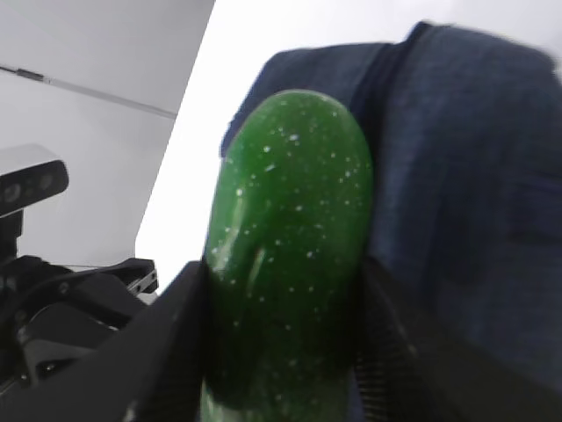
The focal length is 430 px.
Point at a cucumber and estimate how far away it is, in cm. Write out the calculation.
Position in the image: (291, 221)
Edges: (204, 250), (357, 268)
Size in pixels = √((357 − 204)² + (268 − 250)²) = 154 px
Actual size ≈ 3.8 cm
Depth = focal length × actual size / size in pixels = 430 × 3.8 / 154 = 10.6 cm
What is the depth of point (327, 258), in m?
0.099
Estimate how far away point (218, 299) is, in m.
0.102
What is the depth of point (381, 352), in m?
0.087
